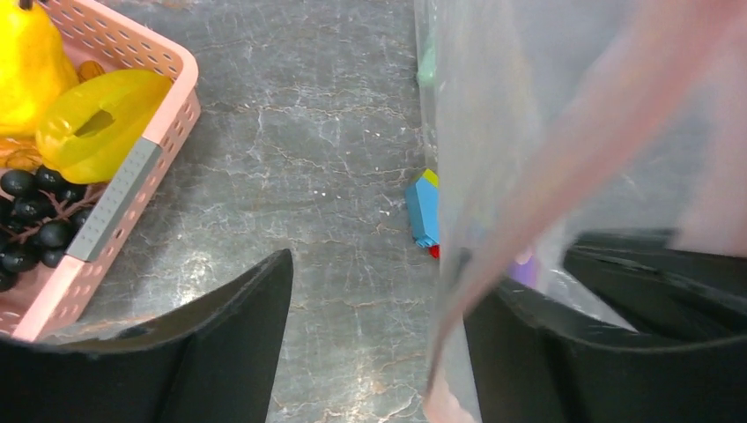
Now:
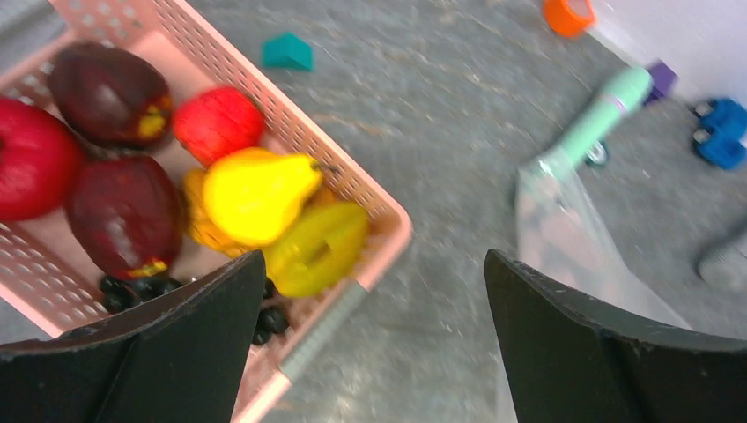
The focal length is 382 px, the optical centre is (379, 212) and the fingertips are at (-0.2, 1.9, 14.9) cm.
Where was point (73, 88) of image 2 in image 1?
out of view
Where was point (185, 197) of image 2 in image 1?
out of view
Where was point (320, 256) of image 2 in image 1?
[101, 126]
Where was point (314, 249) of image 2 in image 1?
[86, 118]
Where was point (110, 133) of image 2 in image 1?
out of view
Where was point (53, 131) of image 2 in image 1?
out of view
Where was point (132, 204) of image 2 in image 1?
out of view
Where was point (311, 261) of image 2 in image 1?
[86, 130]
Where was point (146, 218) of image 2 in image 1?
out of view
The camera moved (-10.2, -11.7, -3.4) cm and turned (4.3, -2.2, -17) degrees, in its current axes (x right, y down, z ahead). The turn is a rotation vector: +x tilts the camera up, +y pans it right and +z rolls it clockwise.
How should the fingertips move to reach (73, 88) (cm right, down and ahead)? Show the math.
Match in image 1: out of view, so can't triangulate
Estimated depth ≈ 25.5 cm
Right of the camera ≈ -20.7 cm
Down from the camera ≈ -8.4 cm
Offset = (right, down, depth) - fingertips = (-20.7, -8.4, 25.5) - (-0.2, 1.9, 14.9) = (-20.5, -10.3, 10.6) cm
Is that point where the fingertips would close? no
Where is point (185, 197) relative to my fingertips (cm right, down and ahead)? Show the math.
Match in image 1: out of view, so can't triangulate
Estimated depth ≈ 29.0 cm
Right of the camera ≈ -14.9 cm
Down from the camera ≈ -1.1 cm
Offset = (right, down, depth) - fingertips = (-14.9, -1.1, 29.0) - (-0.2, 1.9, 14.9) = (-14.7, -3.0, 14.1) cm
Is that point where the fingertips would close? no
